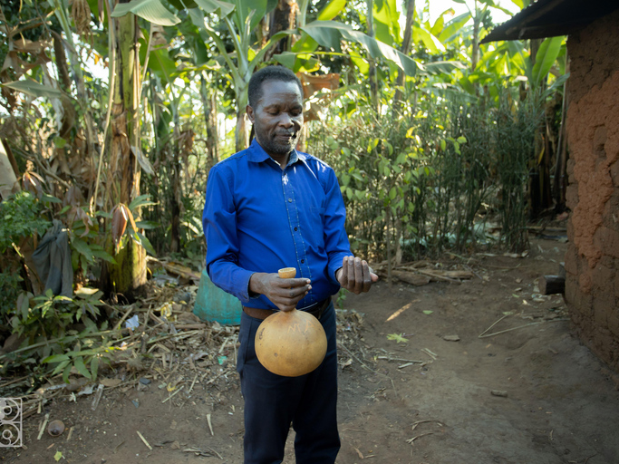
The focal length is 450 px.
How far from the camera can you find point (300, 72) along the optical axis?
214 inches

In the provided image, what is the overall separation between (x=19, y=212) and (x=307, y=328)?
2.80 metres

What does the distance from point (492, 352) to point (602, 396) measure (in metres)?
1.22

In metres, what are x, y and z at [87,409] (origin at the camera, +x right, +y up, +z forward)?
(-1.62, -1.29, 3.26)

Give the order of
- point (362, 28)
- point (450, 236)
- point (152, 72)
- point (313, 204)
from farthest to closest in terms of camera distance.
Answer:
point (362, 28)
point (450, 236)
point (152, 72)
point (313, 204)

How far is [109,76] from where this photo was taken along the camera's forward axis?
12.5 ft

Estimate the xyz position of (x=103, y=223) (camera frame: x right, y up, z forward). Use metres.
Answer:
(-1.91, 0.08, 4.16)

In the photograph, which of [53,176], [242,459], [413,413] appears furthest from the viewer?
[53,176]

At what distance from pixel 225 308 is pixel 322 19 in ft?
12.2

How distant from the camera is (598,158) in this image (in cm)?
365

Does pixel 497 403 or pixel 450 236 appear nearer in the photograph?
pixel 497 403

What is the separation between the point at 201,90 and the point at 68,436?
597 centimetres

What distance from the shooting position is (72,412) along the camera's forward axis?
127 inches

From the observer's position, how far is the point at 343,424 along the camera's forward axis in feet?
11.1

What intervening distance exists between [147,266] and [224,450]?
2465mm

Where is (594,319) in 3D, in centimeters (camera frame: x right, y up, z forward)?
(233, -72, 377)

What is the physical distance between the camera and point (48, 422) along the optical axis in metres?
3.11

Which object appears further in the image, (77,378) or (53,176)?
(53,176)

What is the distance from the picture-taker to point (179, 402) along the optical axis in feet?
11.3

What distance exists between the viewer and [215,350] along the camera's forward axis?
13.3ft

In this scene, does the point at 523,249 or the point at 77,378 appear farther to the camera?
the point at 523,249

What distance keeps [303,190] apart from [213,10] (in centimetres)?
250

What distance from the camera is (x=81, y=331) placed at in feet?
12.9
